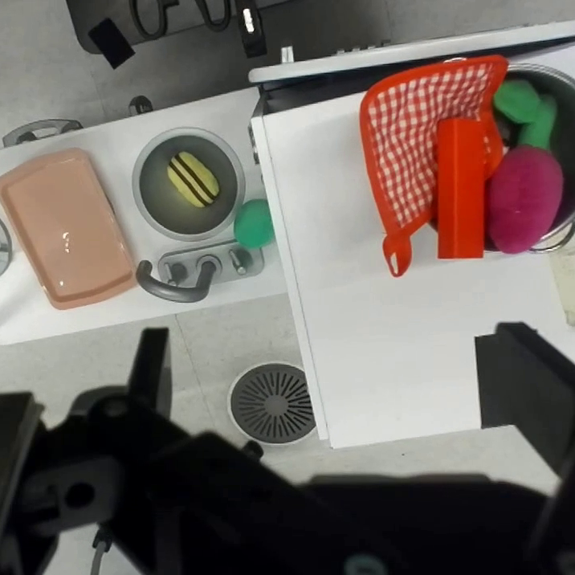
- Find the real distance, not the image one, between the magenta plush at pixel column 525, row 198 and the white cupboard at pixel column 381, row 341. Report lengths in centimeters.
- Around 17.2 centimeters, point to point.
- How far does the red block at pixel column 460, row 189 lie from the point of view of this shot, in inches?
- That's 15.2 inches.
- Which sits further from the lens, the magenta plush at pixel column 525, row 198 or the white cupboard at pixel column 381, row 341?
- I think the white cupboard.
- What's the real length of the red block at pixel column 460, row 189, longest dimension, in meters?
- About 0.091 meters.
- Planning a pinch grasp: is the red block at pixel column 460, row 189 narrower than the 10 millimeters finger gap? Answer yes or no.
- No.
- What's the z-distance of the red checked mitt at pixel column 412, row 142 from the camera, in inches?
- I'd say 15.3 inches.
